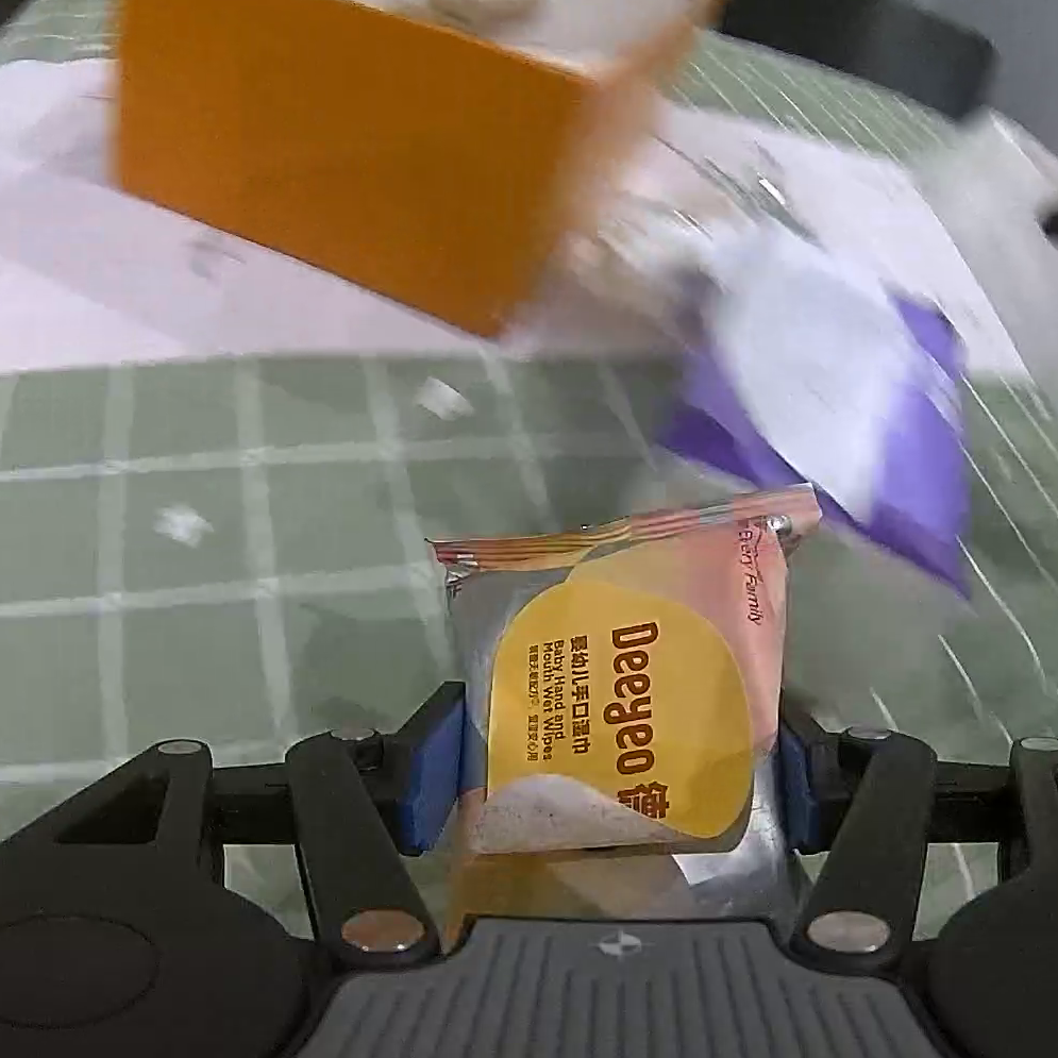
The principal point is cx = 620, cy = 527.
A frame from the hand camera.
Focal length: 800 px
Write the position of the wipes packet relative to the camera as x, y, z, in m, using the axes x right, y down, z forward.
(0.001, 0.024, 0.137)
